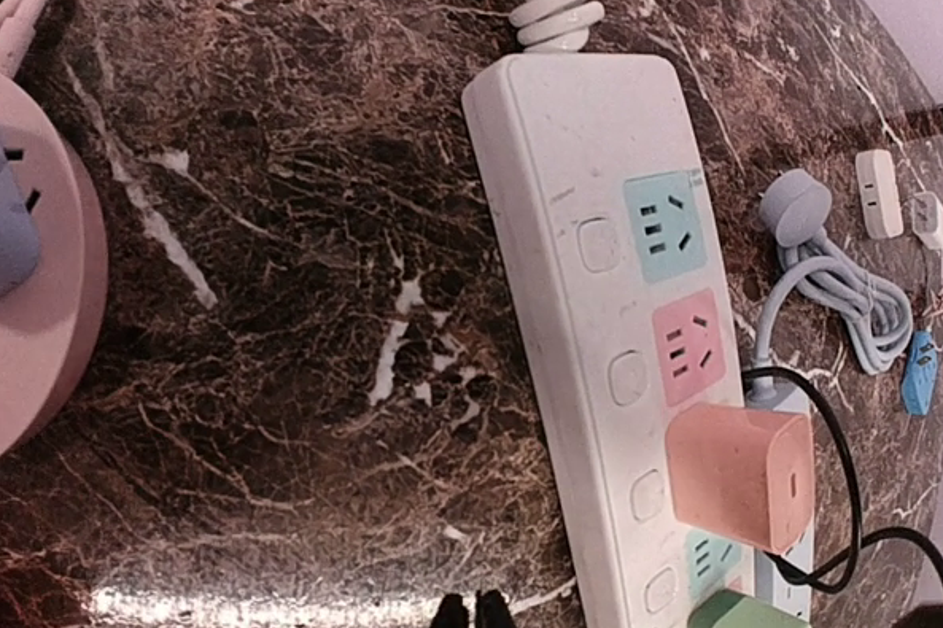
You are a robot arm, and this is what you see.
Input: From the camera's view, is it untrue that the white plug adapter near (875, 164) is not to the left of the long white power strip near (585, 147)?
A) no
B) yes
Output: A
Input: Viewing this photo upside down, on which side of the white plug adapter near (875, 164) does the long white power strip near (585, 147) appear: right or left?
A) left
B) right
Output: B
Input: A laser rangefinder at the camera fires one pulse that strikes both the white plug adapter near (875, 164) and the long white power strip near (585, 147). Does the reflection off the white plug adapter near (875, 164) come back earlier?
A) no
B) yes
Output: A
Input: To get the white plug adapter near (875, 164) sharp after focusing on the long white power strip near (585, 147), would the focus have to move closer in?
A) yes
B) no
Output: B
